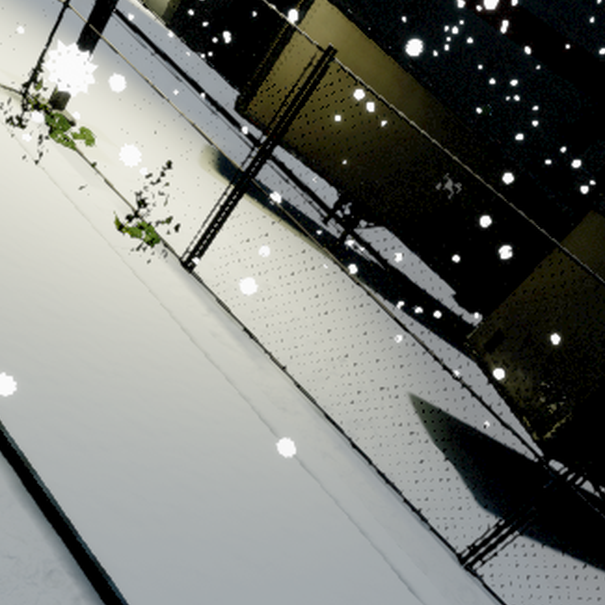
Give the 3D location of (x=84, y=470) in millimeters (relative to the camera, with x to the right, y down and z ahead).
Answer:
(-1393, 1083, 3673)

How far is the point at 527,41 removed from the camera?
22.5 m

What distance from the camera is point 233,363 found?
6.08 m

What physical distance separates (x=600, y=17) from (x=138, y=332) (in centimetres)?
2183

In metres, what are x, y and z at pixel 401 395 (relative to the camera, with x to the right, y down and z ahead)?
(1.61, 1.58, 9.65)

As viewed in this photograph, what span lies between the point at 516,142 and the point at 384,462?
18.5m

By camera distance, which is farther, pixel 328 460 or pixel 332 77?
pixel 332 77

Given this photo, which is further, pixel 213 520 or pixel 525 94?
pixel 525 94

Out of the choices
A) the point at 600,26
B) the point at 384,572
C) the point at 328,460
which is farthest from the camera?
the point at 600,26

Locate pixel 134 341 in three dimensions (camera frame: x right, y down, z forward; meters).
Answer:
(-1.50, 0.38, 5.32)

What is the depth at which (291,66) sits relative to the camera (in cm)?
1259

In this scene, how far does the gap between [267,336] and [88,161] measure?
3.55m

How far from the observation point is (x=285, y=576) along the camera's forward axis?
401 centimetres

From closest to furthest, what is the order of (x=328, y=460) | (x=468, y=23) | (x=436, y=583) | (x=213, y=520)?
(x=213, y=520) < (x=436, y=583) < (x=328, y=460) < (x=468, y=23)

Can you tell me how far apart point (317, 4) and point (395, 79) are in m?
2.04

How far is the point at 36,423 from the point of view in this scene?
12.3 ft

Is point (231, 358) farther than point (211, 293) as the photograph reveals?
No

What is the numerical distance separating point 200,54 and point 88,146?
21865mm

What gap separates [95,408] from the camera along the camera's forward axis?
4.22 metres

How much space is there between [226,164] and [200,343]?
32.3ft

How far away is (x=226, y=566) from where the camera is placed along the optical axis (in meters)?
3.72

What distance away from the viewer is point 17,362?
4.12 m

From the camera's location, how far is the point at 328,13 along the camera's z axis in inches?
484
